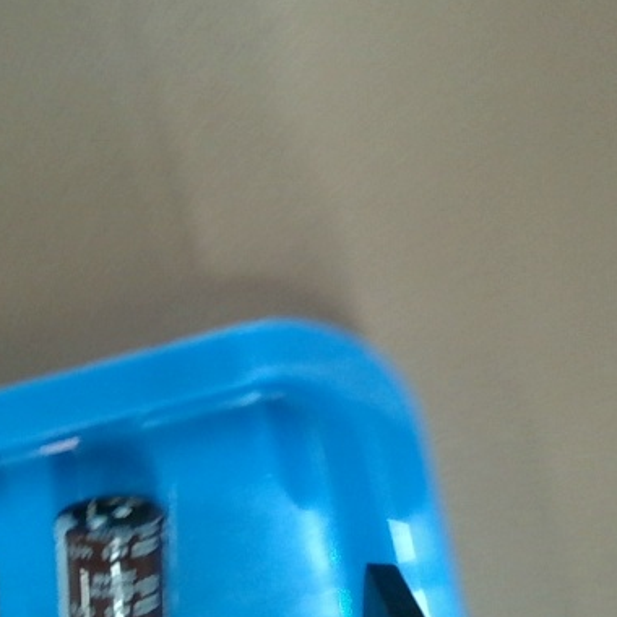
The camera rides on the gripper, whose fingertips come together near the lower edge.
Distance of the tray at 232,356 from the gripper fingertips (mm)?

67 millimeters away.

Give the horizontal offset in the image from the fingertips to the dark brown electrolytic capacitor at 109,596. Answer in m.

About 0.017 meters left.

